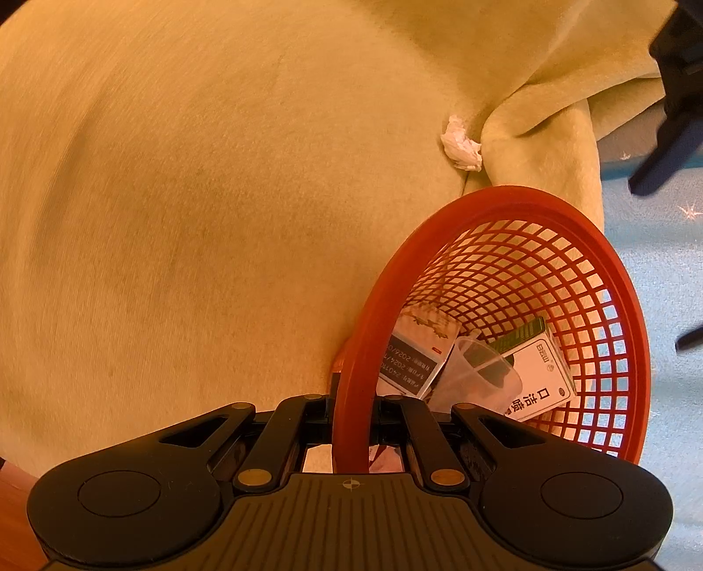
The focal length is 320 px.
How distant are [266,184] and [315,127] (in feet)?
0.265

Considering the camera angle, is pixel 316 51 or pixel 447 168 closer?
pixel 316 51

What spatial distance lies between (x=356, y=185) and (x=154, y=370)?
24.5 centimetres

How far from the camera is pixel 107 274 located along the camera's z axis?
0.593 feet

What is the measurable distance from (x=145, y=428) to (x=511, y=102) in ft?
1.925

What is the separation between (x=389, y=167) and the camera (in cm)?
32.2

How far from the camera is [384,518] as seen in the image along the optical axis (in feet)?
0.149

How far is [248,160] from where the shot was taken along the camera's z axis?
238 mm

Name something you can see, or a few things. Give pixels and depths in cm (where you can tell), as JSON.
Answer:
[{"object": "orange mesh basket", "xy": [593, 246]}, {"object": "crumpled white tissue", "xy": [462, 147], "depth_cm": 39.0}, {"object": "clear plastic cup", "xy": [475, 374]}, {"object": "yellow blanket", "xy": [198, 198], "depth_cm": 21.7}]

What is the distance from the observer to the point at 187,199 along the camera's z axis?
0.212 meters

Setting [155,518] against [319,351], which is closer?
[155,518]

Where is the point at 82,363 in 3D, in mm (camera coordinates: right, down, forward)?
(-196, 47, 168)

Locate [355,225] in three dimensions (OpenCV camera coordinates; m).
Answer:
(0.006, -0.071, 0.299)

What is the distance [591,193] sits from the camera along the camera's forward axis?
25.9cm

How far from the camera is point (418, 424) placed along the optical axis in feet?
0.254

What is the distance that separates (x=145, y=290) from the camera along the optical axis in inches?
7.77

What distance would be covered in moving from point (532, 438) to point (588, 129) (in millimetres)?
425

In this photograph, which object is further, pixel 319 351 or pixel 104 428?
pixel 319 351
